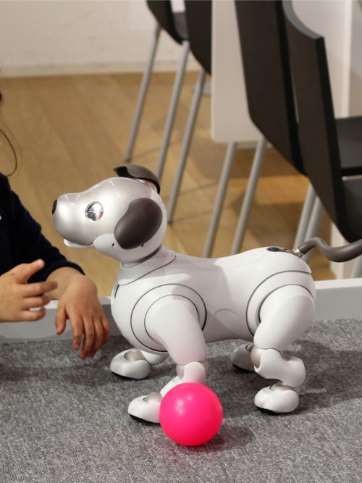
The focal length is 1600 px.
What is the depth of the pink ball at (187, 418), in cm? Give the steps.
Endpoints: (159, 414), (223, 414)
True size ≈ 7.1 cm
Size in pixels = 223 - 159 = 64 px
Depth = focal length × true size / size in pixels = 1600 × 7.1 / 64 = 177.5 cm
